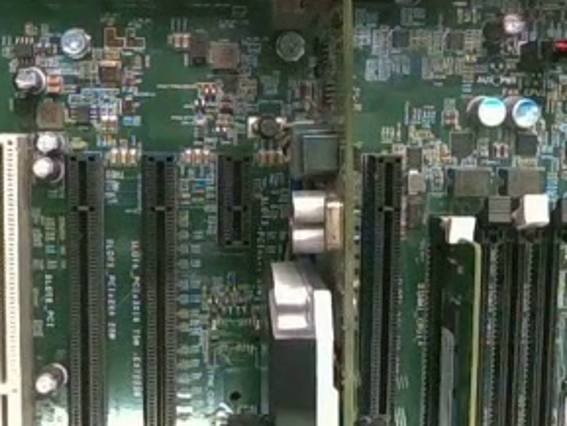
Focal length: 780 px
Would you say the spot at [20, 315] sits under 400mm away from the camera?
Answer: Yep.
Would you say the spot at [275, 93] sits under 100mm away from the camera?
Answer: Nope.
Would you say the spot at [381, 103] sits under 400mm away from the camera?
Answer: Yep.
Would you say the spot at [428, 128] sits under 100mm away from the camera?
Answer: Nope.
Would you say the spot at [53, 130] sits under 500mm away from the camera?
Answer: Yep.
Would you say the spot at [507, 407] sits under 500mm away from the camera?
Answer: Yep.
